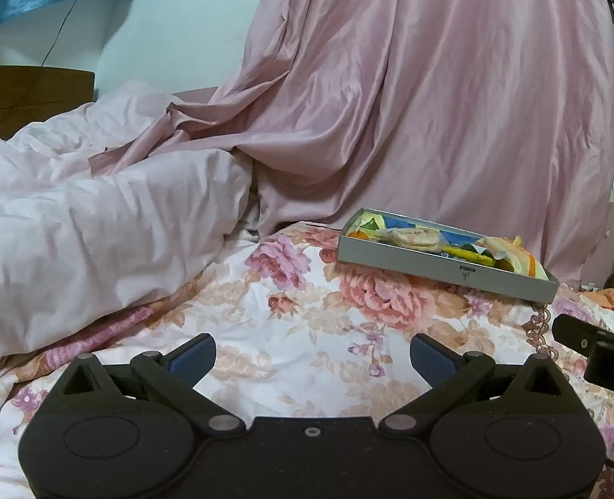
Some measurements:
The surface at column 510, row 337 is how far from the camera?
approximately 35.9 cm
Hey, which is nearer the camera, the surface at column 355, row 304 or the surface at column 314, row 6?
the surface at column 355, row 304
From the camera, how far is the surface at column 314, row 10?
approximately 54.0 cm
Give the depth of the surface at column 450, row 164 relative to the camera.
approximately 65.0 cm
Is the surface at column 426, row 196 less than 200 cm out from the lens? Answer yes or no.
yes
